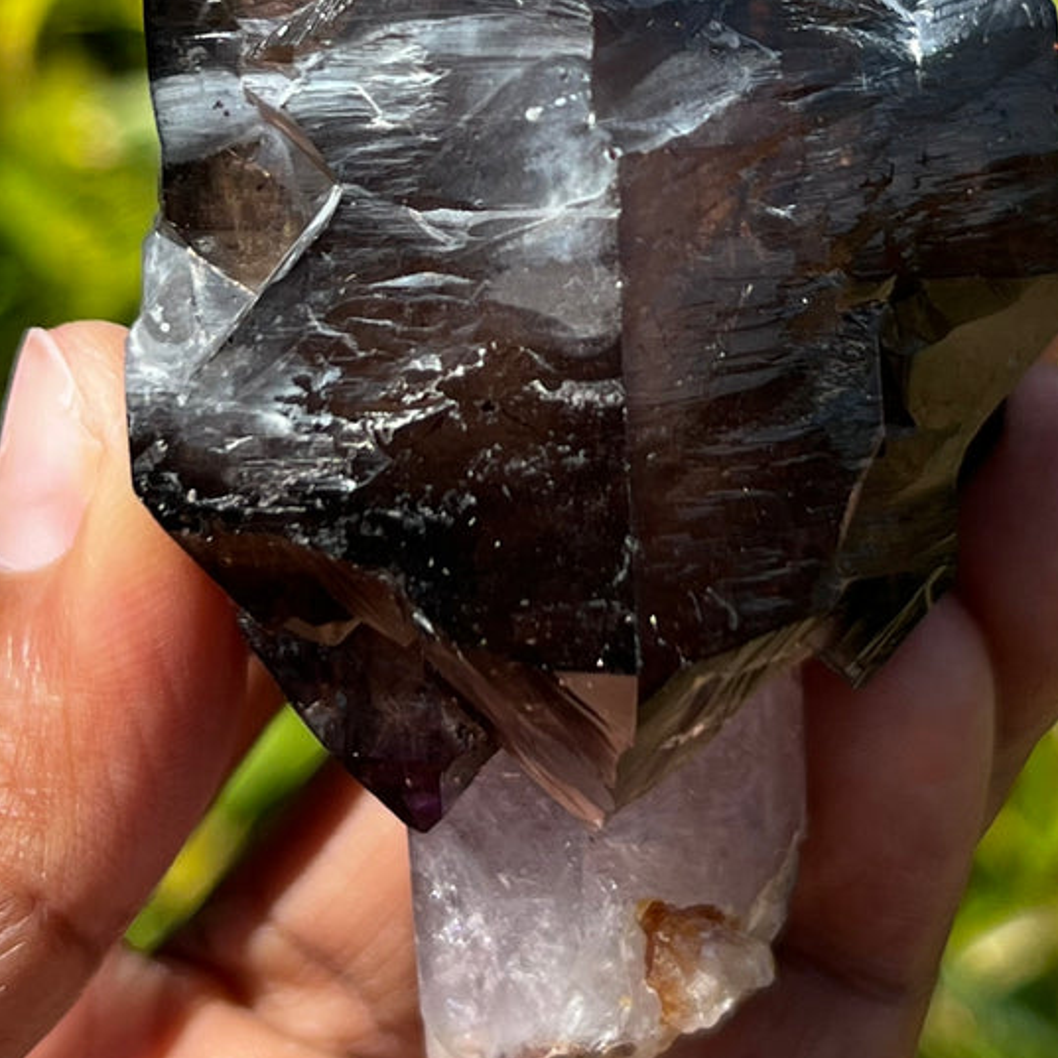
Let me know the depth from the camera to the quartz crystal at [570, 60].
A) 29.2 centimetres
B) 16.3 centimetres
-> B)
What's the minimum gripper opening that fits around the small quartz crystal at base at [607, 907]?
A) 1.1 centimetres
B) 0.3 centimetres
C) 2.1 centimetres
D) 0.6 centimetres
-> C)
